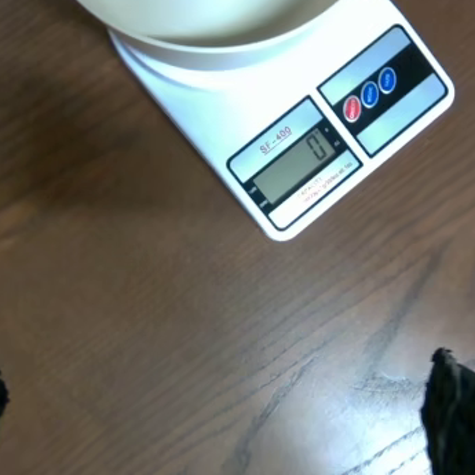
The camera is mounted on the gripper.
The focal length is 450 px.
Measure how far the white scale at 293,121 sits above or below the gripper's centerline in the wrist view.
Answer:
0.009m up relative to the gripper axis.
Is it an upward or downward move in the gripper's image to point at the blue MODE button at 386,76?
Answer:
Shift up.
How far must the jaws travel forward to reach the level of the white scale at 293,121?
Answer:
Around 0.207m to go.
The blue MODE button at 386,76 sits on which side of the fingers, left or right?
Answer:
My answer: right.
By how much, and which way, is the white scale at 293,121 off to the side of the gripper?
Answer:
I'd say 0.047m right.
